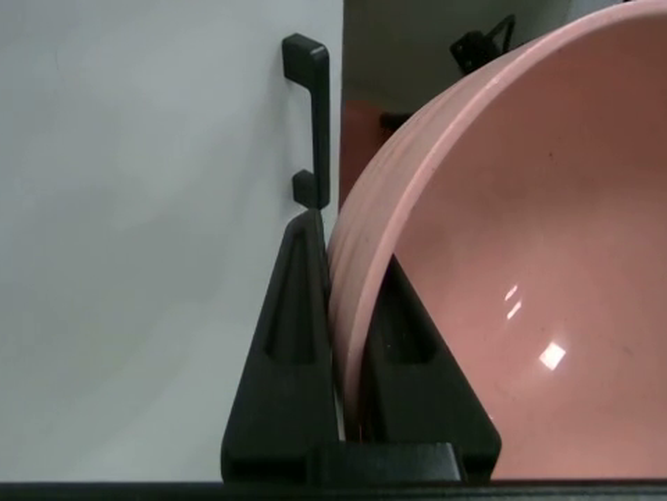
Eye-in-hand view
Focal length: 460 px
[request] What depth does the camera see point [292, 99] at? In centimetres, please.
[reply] 23.8
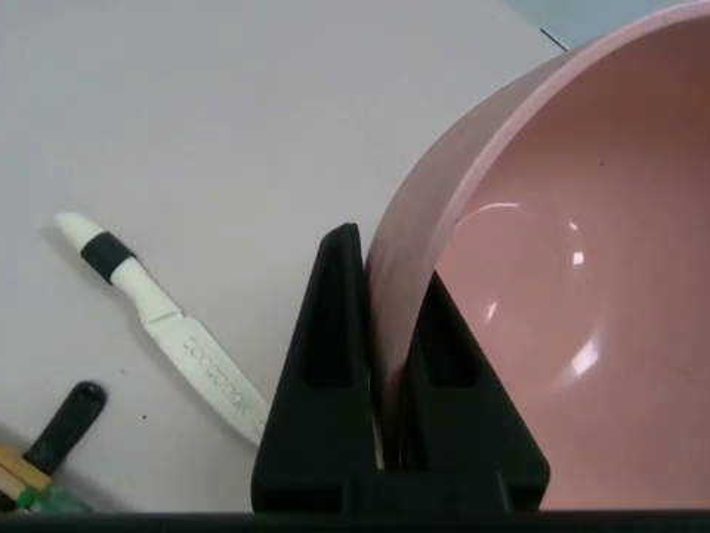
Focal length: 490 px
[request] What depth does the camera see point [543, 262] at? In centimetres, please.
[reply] 15.5
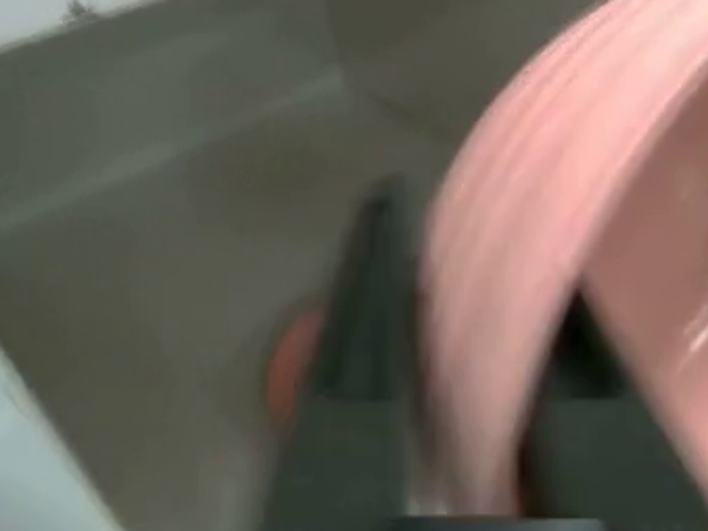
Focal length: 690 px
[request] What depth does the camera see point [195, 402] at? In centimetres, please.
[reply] 44.5
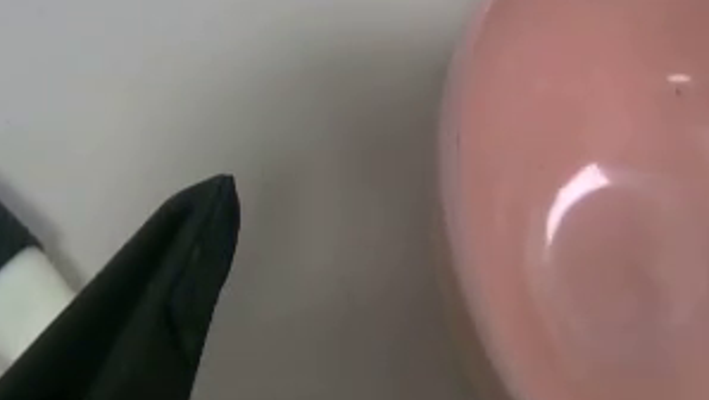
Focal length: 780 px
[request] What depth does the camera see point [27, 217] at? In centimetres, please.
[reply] 18.8
